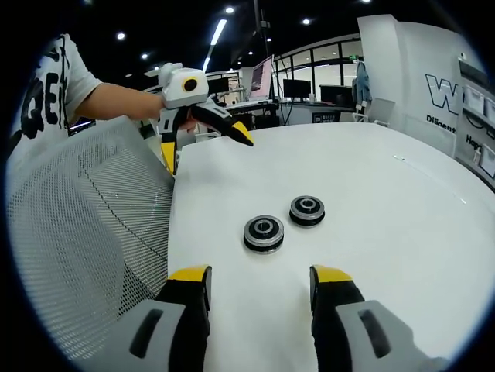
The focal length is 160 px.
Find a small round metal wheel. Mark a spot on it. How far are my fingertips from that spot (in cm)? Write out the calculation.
Where the fingertips would meet: at (259, 265), depth ≈ 12.5 cm
Small round metal wheel: at (264, 230), depth ≈ 16.5 cm
Forward = object depth - fingertip depth = 16.5 - 12.5 = 4.0 cm
Right of the fingertips ≈ 0.6 cm
Down from the fingertips ≈ -2.1 cm
Straight-line distance = √(forward² + right² + down²) = √(4.0² + 0.6² + (-2.1)²) = 4.6 cm
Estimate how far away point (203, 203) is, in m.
0.25
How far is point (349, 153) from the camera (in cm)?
37.8
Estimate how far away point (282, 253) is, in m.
0.16
